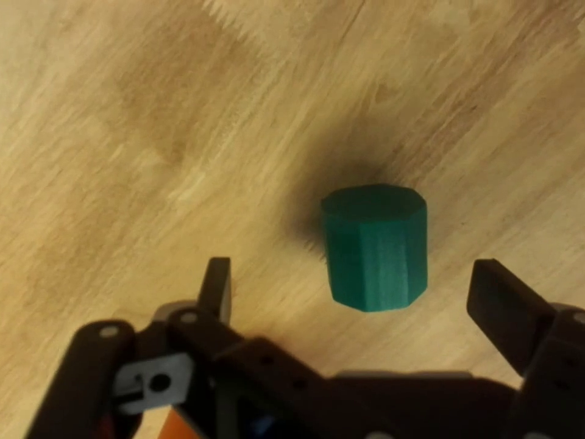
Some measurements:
Guess how far the green block is from the lens.
[A] 295 millimetres
[B] 549 millimetres
[C] 158 millimetres
[D] 1021 millimetres
[C] 158 millimetres
width check, the green block vs 20 millimetres: is it wider
[A] No
[B] Yes
[B] Yes
